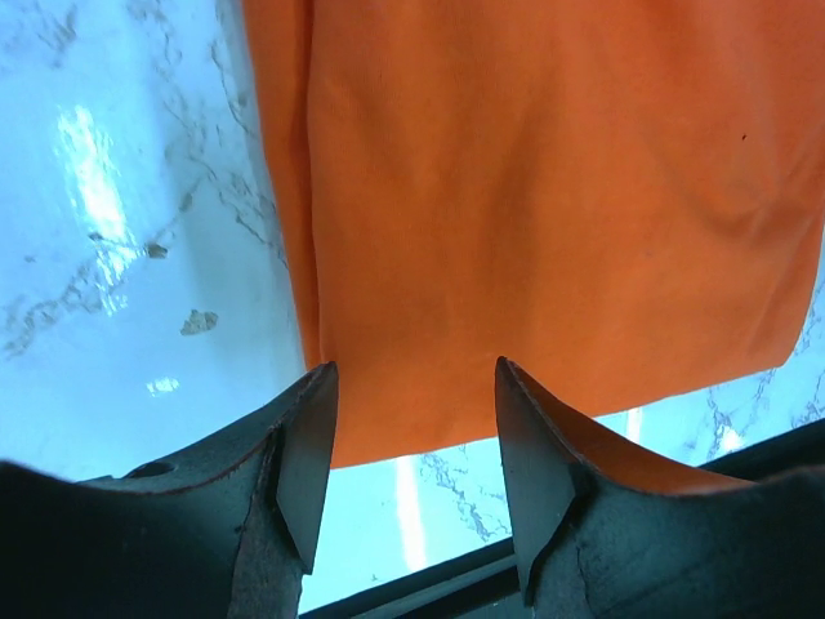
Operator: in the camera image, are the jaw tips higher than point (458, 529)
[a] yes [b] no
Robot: a
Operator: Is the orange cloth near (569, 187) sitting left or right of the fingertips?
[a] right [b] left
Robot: a
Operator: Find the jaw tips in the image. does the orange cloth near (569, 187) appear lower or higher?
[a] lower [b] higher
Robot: b
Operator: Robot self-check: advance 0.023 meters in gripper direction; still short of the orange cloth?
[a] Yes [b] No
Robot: a
